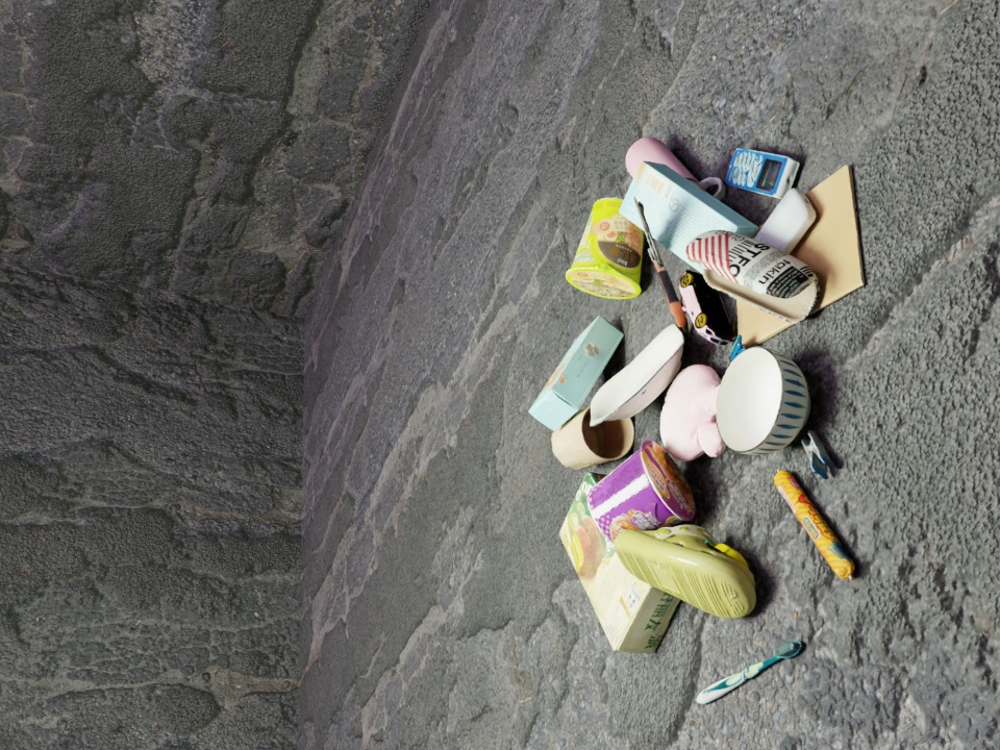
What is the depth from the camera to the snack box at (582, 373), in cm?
138.3
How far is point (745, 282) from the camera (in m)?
1.035
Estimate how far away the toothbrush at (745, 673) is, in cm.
103.0
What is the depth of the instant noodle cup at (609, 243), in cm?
139.5
